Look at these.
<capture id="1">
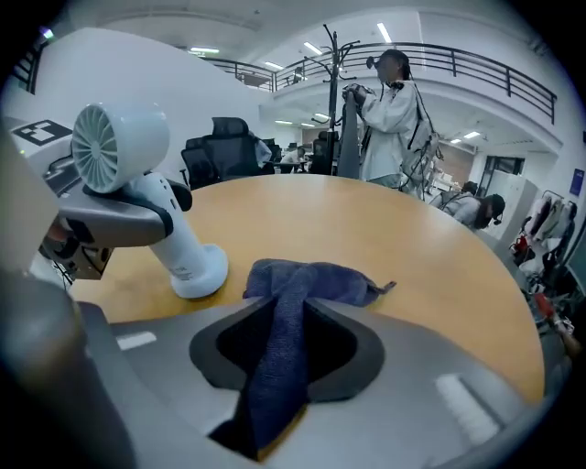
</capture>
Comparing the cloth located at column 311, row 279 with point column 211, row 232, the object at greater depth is point column 211, row 232.
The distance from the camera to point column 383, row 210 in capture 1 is 294 mm.
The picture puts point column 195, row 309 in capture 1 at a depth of 108 mm.
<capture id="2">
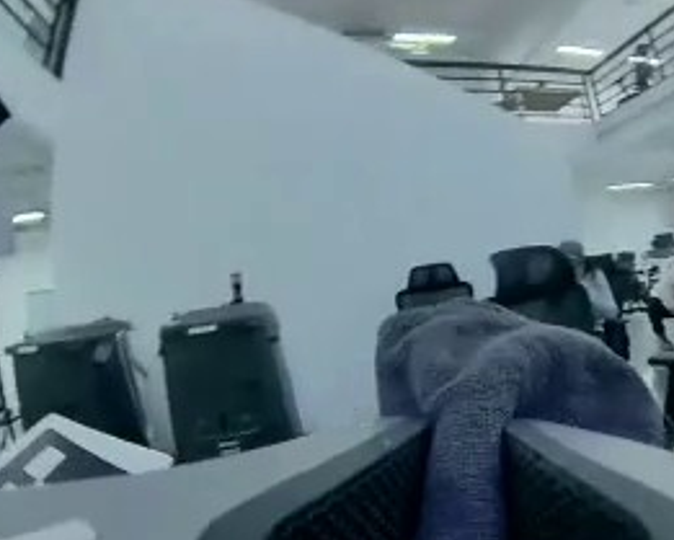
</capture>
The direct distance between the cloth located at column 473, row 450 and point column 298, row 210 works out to 2374 mm.
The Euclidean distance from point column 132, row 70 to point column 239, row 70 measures 671 mm.
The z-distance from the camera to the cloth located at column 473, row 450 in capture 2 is 96 mm.
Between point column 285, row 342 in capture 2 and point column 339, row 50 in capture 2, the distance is 1935 mm.
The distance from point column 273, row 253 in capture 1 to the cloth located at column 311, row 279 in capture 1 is 82 mm.
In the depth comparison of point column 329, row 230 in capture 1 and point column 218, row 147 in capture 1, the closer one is point column 329, row 230 in capture 1.
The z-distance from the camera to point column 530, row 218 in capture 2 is 2600 mm.
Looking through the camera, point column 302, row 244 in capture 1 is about 196 mm away.
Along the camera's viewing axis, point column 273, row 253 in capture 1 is 179 mm out.
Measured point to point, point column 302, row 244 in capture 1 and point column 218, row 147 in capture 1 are 1014 mm apart.
